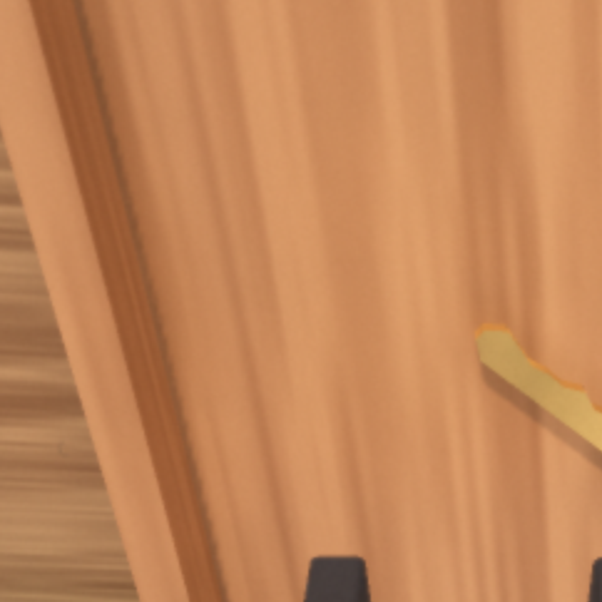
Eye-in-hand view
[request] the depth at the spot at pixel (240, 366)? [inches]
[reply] 5.7 in or so.
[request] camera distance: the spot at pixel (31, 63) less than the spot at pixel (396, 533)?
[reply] Yes
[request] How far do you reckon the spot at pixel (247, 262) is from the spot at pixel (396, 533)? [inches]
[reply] I'd say 2.2 in.
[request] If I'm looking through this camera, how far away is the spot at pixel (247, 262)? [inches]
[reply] It's 5.5 in away.
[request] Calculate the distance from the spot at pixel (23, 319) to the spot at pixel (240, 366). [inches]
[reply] I get 1.3 in.
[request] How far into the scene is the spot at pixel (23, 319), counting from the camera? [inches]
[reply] It's 5.9 in away.
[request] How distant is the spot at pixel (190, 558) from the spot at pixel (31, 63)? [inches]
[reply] About 3.1 in apart.
